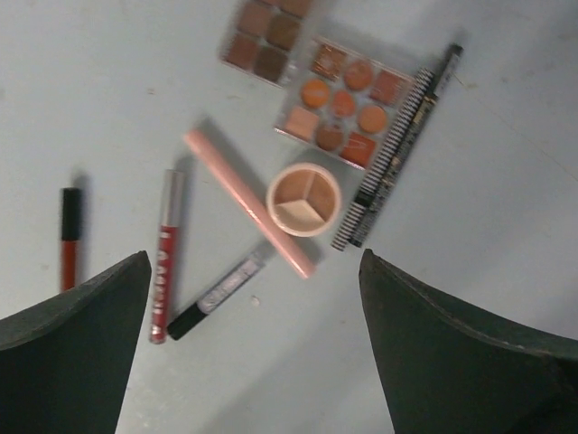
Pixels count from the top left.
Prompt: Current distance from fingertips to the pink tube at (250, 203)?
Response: It measures 0.122 meters.

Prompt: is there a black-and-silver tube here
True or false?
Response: True

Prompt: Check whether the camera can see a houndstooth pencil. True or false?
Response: True

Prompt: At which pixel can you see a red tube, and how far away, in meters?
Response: (163, 258), 0.282 meters

